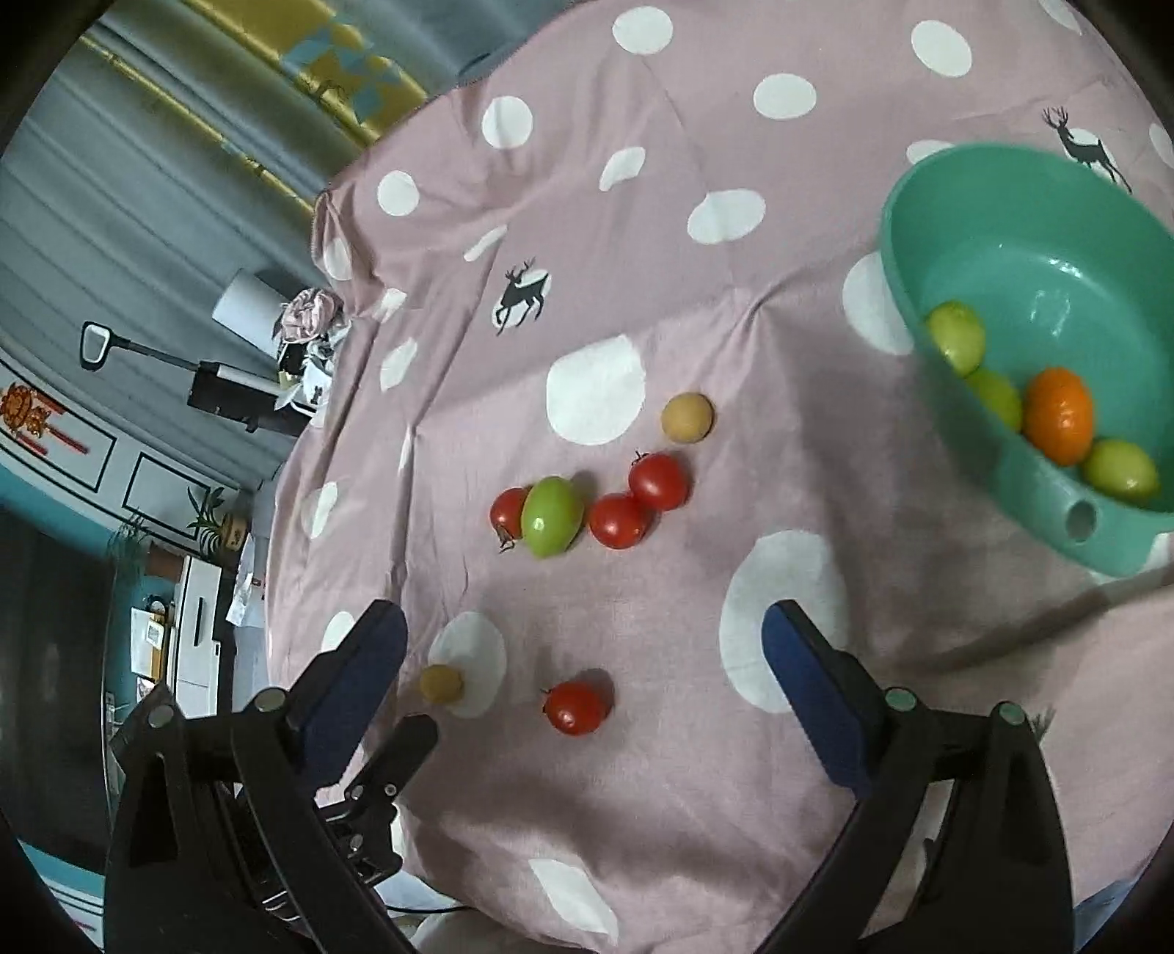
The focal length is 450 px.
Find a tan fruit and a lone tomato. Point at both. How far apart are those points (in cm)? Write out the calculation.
Tan fruit: at (687, 417), depth ≈ 22.8 cm
Lone tomato: at (577, 707), depth ≈ 19.1 cm
Gap in the image plane ≈ 14.9 cm
Depth gap = 22.8 − 19.1 = 3.7 cm
Total distance = √(gap in the image plane² + depth gap²) = √(14.9² + 3.7²) = 15.4 cm
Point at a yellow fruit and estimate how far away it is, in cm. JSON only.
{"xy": [442, 682], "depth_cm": 25.0}
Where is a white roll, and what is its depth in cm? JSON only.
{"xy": [246, 299], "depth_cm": 85.8}
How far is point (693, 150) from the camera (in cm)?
34.4
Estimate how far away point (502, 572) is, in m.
0.28
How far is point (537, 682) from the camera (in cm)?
23.2
